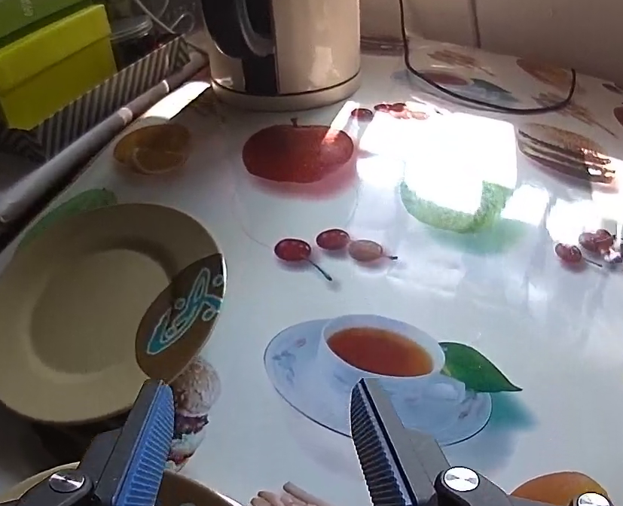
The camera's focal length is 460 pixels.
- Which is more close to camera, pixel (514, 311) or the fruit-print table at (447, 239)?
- Pixel (514, 311) is closer to the camera.
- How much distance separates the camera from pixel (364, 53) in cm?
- Roughly 47.9 cm from the viewpoint.
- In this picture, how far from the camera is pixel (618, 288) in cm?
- Around 23.9 cm.
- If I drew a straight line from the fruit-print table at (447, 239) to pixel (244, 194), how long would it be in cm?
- My estimate is 13.4 cm.
